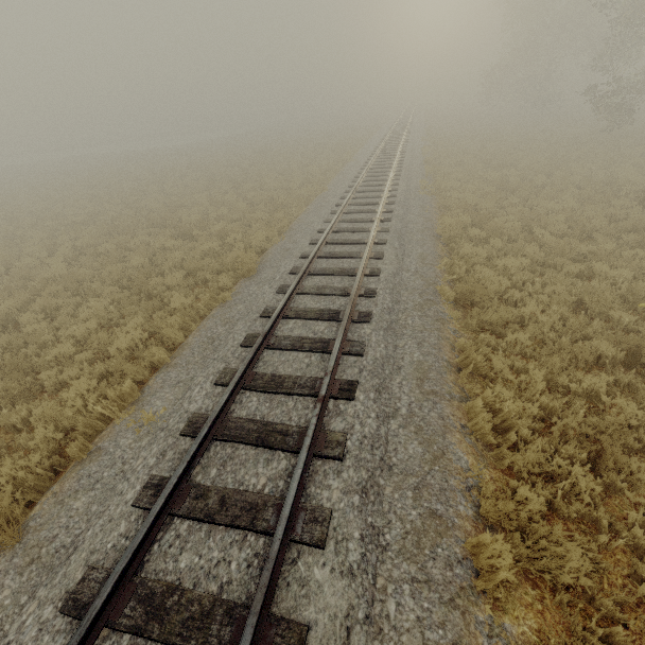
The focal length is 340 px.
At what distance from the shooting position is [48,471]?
5.51 metres

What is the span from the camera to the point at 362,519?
398 cm

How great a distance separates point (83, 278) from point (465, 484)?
12.6 meters

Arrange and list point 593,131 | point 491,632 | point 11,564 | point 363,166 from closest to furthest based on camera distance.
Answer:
point 491,632 → point 11,564 → point 363,166 → point 593,131

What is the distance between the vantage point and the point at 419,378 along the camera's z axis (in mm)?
5925

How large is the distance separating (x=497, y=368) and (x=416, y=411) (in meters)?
1.99

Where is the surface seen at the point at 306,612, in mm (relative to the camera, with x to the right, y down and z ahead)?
(-158, 2780, 3271)

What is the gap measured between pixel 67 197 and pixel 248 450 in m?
26.9

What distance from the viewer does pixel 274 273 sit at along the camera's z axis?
9.96m

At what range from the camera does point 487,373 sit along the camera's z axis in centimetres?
635

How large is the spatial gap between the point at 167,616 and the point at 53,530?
7.04ft

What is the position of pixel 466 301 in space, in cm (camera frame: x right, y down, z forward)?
(345, -50, 819)

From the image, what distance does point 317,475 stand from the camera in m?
4.42

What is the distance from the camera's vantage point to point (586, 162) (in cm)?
1789

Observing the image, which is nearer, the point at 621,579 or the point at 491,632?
the point at 491,632

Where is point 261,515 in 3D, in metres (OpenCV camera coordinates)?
(-0.72, 2.27, 4.01)

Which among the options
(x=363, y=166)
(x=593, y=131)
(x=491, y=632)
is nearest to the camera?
(x=491, y=632)

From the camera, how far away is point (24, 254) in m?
14.3

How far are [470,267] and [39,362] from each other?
10.8 metres

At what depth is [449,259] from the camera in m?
10.4

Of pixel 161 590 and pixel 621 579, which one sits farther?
pixel 621 579

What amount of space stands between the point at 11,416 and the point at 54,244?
11102 mm

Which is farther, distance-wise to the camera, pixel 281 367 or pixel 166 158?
pixel 166 158
